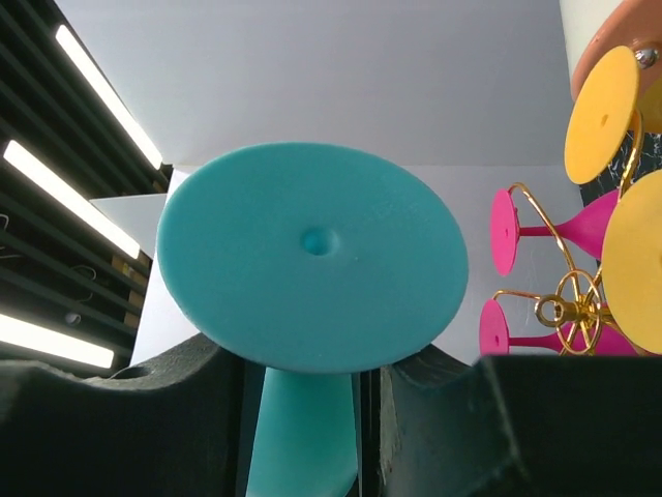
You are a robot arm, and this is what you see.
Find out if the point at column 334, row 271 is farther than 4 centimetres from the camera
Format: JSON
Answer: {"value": true}
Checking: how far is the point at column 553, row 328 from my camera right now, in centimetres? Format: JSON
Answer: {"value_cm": 78.4}
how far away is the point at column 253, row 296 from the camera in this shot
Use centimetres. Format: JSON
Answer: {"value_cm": 8.9}
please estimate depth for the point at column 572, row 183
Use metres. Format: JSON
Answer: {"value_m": 0.910}
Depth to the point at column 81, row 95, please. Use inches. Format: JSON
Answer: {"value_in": 90.0}
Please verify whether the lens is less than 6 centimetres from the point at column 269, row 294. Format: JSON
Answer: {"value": false}
